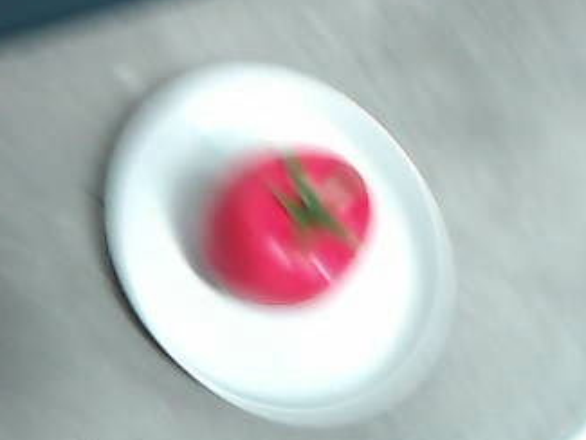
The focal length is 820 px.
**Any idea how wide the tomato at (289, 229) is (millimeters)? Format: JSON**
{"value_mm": 76}

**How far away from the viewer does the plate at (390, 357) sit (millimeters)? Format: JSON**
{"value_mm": 429}

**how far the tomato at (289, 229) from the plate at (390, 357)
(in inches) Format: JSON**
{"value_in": 4.2}

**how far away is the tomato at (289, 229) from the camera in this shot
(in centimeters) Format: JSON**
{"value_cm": 35.9}

